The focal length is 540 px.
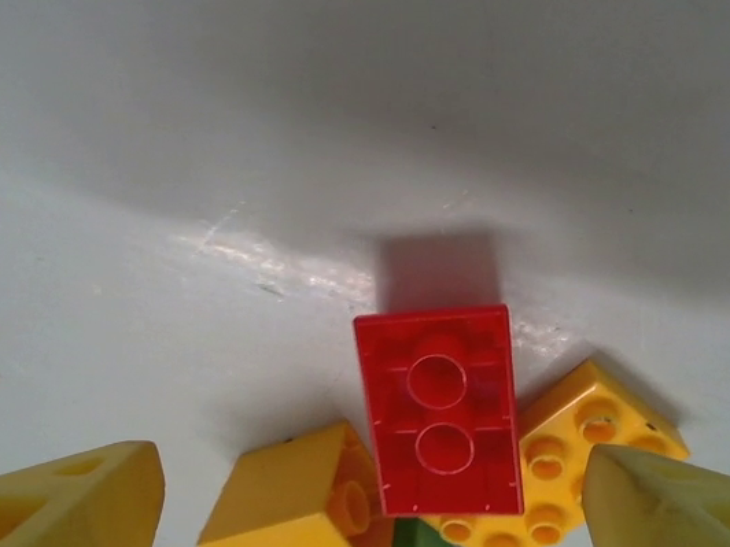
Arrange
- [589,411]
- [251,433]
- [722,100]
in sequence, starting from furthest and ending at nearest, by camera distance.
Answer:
1. [251,433]
2. [589,411]
3. [722,100]

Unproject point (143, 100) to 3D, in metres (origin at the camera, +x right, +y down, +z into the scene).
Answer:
(-0.049, -0.038, 0.118)

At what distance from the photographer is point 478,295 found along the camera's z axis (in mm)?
126

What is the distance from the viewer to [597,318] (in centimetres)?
12.4

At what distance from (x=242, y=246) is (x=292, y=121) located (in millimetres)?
33

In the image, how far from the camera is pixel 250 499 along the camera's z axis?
0.139 metres

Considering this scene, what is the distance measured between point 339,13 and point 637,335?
96 millimetres

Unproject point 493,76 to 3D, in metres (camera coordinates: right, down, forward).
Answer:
(0.025, -0.039, 0.105)

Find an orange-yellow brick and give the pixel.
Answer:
[575,475]

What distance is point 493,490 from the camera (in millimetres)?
117

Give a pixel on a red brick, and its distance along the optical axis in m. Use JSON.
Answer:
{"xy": [441, 410], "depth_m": 0.116}

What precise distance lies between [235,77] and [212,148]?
1.7cm

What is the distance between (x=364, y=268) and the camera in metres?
0.127

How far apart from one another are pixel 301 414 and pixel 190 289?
0.150ft

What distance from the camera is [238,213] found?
0.413ft

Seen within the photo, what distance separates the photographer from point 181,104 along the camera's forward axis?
117 mm

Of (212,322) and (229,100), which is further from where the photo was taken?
(212,322)

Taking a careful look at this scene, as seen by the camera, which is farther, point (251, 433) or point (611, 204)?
point (251, 433)

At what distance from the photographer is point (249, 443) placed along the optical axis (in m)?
0.157

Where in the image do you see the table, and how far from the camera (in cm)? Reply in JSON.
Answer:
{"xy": [343, 113], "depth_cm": 11.3}
